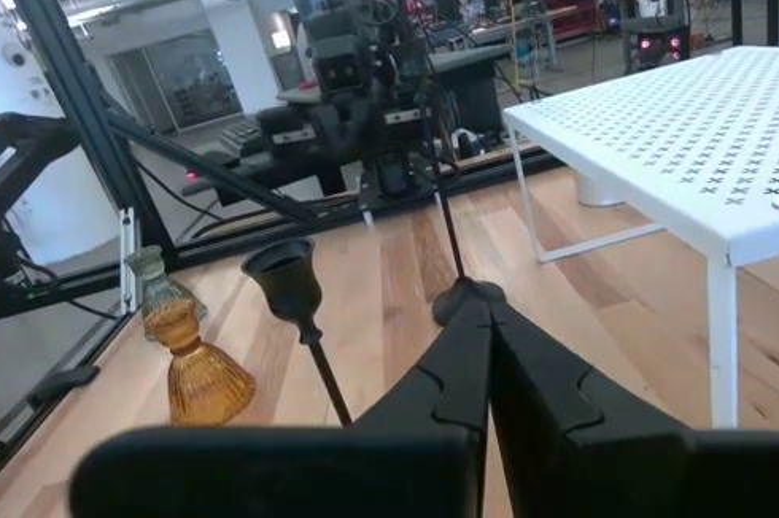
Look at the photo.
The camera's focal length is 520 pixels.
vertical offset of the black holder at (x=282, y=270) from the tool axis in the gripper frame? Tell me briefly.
Shift 0.031 m down.
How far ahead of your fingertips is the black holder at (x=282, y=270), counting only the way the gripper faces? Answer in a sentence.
The forward offset of the black holder at (x=282, y=270) from the gripper's fingertips along the gripper's axis is 0.097 m.
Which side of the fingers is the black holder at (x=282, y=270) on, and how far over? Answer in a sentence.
Compared with the fingertips, the black holder at (x=282, y=270) sits off to the side by 0.075 m left.
